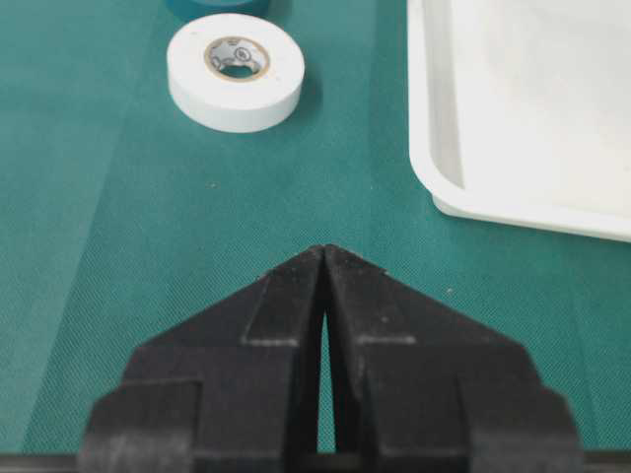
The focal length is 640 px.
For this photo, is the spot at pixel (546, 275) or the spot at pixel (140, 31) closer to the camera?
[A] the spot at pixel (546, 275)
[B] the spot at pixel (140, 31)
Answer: [A] the spot at pixel (546, 275)
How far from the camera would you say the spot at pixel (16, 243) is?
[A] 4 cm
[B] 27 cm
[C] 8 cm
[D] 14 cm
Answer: [B] 27 cm
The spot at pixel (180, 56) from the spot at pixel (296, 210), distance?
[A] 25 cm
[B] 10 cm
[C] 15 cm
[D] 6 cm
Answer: [B] 10 cm
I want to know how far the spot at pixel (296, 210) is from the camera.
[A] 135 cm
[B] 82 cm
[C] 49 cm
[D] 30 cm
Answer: [D] 30 cm
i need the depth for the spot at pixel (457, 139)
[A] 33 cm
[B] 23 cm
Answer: [A] 33 cm
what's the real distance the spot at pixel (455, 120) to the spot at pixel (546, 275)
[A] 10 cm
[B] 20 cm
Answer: [A] 10 cm
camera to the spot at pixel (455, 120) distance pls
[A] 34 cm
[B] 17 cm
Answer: [A] 34 cm
